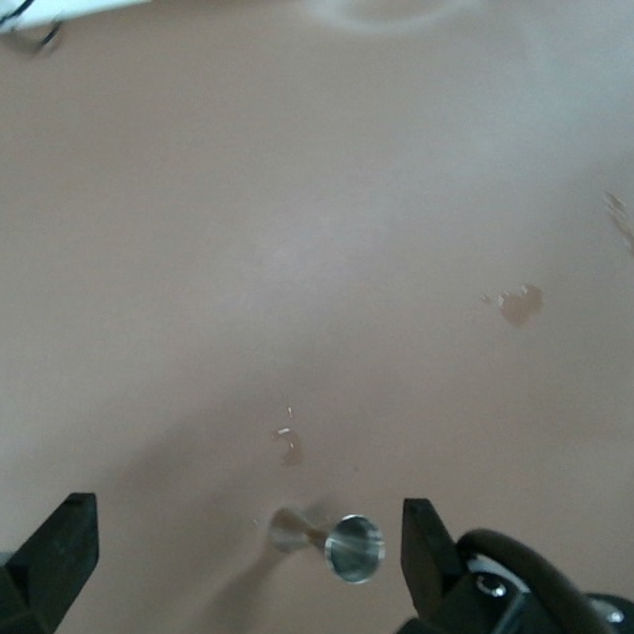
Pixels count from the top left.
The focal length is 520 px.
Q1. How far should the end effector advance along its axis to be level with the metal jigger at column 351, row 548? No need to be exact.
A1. About 23cm.

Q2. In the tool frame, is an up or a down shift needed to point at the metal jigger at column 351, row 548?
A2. Go down.

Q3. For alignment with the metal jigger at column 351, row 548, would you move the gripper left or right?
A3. Looks like right.

